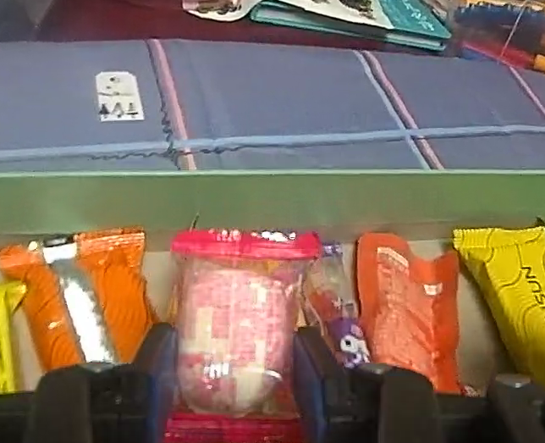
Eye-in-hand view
Q1. Point to a green box, then give the depth in mm.
A1. 225,191, 288 millimetres

Q2. What is the distance between the camera and the surface at 233,6? Tell me briefly.
A2. It's about 538 millimetres away.

Q3. camera to the yellow bar located at 534,306 distance pls
Tell me briefly.
A3. Maybe 310 millimetres.

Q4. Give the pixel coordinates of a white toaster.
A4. I don't see a white toaster.

Q5. Work out how far the orange bar located at 81,306 is from the camera's viewpoint. Answer in a sentence.
A5. The camera is 254 millimetres from the orange bar located at 81,306.

